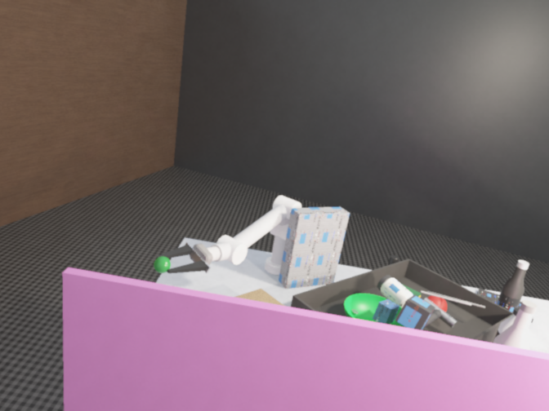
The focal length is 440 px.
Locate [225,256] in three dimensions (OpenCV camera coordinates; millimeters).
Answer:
(-144, 151, 1305)

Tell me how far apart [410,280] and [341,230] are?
0.403m

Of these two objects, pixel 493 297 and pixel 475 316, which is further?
pixel 493 297

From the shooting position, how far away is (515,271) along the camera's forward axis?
56.68 inches

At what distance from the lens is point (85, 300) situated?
30.94 inches

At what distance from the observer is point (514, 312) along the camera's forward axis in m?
1.215

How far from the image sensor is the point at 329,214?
1.457 meters

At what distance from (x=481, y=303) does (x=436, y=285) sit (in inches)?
6.37

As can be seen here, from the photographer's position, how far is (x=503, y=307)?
1464mm

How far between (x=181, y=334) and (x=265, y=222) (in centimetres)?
67.6

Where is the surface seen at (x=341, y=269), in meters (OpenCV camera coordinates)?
(0.255, 0.244, 1.701)

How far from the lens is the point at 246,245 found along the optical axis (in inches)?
53.92

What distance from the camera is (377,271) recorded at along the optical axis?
1.574 meters

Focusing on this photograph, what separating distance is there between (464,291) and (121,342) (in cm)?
118.7

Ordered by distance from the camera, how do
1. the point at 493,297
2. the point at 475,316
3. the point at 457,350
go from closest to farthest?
the point at 457,350 < the point at 475,316 < the point at 493,297

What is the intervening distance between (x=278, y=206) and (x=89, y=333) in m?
0.807

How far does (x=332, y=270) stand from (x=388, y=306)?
0.272 metres

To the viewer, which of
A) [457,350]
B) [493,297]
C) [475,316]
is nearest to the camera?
[457,350]

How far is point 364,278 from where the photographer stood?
60.50 inches

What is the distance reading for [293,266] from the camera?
4.832ft

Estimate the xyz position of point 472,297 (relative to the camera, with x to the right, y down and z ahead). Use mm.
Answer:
(667, 311, 1526)
